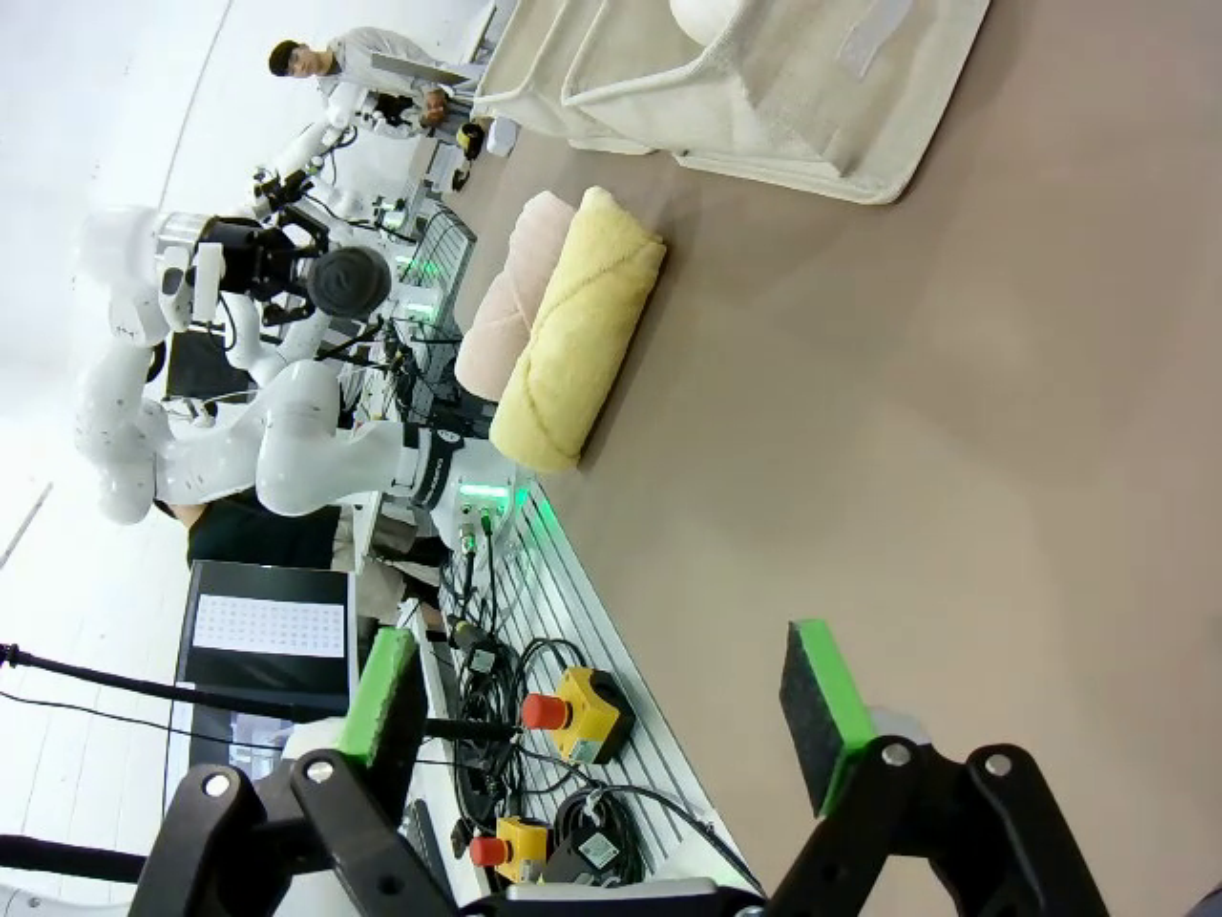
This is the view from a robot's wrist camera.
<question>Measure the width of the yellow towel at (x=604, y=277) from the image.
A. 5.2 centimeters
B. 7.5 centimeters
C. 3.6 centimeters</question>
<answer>B. 7.5 centimeters</answer>
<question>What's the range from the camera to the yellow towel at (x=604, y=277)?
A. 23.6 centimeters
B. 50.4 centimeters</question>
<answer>B. 50.4 centimeters</answer>
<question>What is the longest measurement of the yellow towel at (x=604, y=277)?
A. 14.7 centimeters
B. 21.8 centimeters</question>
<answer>B. 21.8 centimeters</answer>
